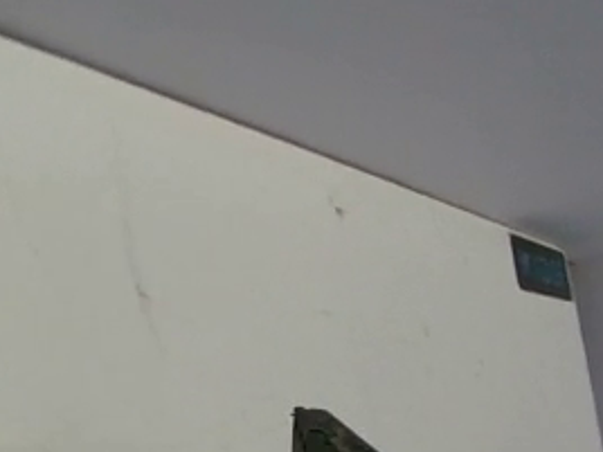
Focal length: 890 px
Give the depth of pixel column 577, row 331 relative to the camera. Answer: 24.2 inches
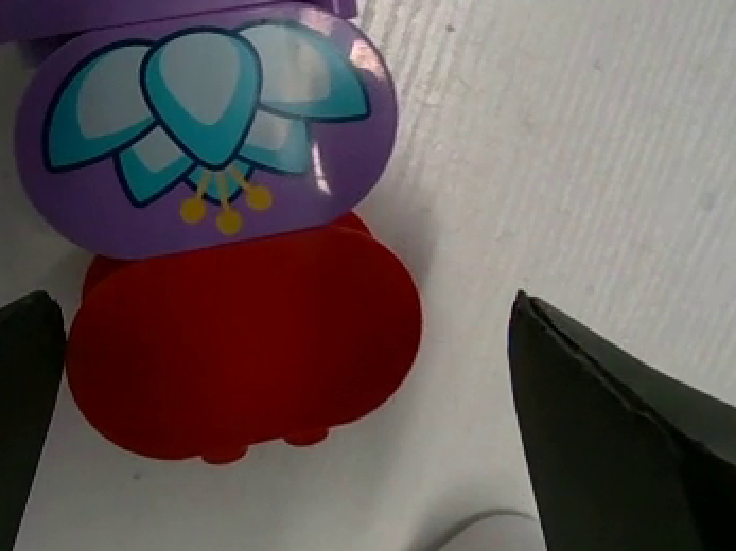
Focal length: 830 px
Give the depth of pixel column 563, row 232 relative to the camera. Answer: 7.4 inches
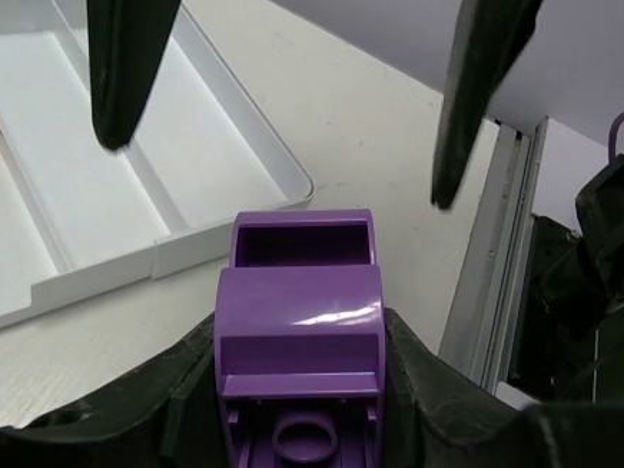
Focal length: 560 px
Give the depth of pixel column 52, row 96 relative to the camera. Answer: 17.9 inches
